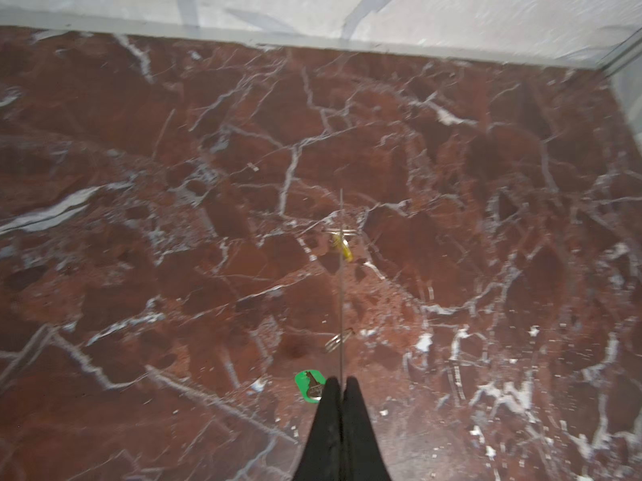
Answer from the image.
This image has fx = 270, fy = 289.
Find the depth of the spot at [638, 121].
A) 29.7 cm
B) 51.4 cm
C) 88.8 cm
B
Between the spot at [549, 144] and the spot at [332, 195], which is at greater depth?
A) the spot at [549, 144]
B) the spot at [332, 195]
A
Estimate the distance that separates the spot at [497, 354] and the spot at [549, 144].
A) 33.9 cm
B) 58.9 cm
A
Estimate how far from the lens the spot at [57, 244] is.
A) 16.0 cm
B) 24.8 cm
B
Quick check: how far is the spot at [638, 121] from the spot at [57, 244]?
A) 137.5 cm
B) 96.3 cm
B
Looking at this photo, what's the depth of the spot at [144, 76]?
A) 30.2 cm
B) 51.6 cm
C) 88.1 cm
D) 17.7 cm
A
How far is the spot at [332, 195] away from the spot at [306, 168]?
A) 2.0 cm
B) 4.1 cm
B
